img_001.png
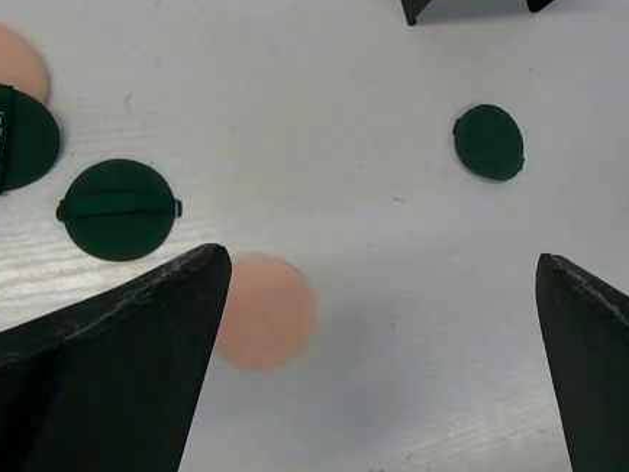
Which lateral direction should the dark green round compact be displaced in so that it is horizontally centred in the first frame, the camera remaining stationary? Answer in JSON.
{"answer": "left"}
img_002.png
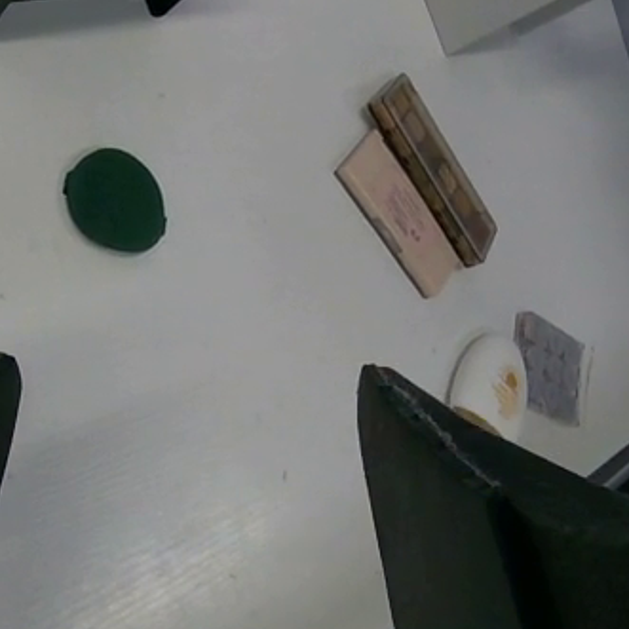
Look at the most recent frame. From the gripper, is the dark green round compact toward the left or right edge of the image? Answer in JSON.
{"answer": "left"}
